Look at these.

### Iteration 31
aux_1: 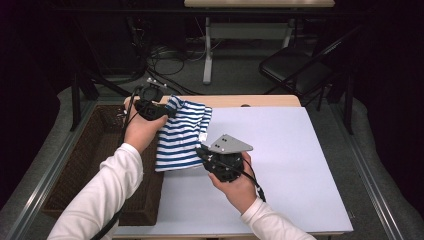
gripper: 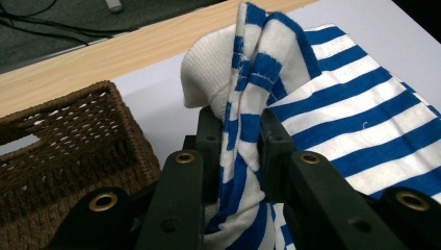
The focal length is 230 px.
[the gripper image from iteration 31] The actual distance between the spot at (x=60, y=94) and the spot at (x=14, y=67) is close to 107.6 cm.

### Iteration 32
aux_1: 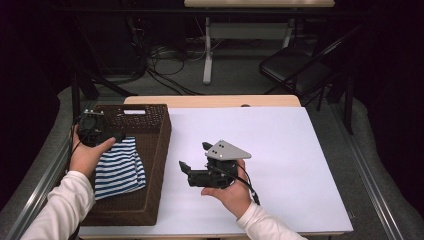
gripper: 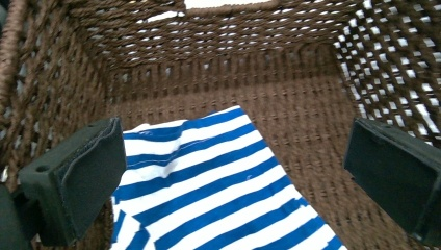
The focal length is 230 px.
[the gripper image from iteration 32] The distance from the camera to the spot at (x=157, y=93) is 23.1 cm.
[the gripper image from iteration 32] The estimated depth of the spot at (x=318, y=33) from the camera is 24.1 cm.
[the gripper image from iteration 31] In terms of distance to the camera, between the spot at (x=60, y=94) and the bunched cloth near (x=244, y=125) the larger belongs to the spot at (x=60, y=94).
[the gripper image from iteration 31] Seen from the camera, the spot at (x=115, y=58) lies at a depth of 38.7 cm.
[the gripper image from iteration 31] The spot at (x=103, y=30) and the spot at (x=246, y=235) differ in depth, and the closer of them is the spot at (x=246, y=235).
